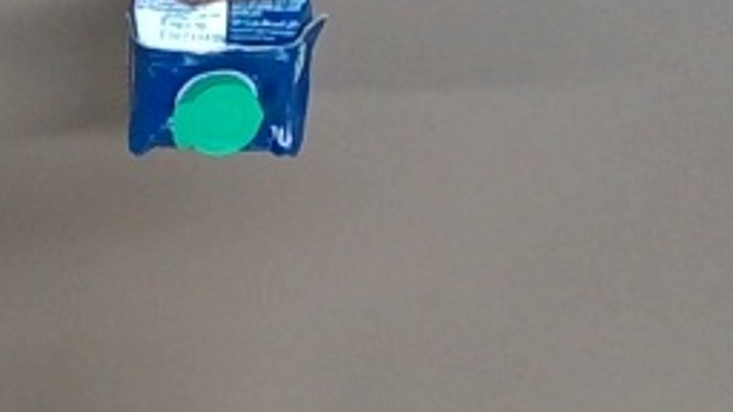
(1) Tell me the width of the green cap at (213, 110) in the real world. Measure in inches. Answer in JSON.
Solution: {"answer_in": 1.3}
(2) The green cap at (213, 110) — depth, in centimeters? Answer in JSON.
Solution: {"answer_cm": 42.1}
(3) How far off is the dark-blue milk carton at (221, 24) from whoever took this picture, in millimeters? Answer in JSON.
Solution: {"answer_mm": 417}
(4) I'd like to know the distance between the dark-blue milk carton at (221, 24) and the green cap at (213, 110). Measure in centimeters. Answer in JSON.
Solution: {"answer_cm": 3.3}
